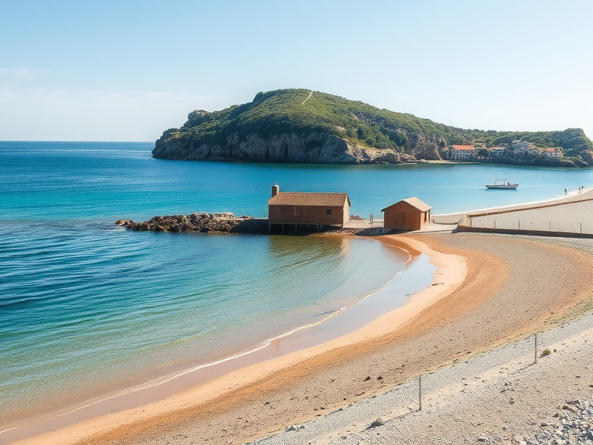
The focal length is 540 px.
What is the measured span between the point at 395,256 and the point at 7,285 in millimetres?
23589

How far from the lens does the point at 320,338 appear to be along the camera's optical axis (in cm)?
2048

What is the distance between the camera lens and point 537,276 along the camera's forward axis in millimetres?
27559

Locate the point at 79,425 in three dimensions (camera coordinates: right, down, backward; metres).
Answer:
(-5.65, 5.27, -14.15)

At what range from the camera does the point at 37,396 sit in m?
15.6

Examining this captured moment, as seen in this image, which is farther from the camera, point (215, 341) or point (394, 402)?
point (215, 341)

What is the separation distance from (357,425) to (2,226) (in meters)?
46.3

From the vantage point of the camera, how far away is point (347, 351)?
1865cm

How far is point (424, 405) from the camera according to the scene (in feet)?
40.4

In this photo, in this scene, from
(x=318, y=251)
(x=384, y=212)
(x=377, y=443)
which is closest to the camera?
(x=377, y=443)

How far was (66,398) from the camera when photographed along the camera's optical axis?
1558 centimetres

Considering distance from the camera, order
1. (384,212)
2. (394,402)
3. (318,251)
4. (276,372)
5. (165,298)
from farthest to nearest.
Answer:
1. (384,212)
2. (318,251)
3. (165,298)
4. (276,372)
5. (394,402)

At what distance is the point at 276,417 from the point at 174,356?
21.3ft

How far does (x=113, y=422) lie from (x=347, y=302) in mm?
13569

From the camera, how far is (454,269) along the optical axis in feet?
105

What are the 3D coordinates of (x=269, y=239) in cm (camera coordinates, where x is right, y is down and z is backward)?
(-231, 147, -4585)

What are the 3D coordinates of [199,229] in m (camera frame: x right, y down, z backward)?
(-8.93, 0.61, -50.12)

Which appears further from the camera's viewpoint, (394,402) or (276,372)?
(276,372)

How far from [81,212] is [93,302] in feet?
127

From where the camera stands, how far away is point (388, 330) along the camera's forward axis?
21.0m

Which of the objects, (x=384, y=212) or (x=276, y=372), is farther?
(x=384, y=212)

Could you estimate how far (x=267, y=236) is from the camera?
48070mm

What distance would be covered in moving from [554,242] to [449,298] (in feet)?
54.6
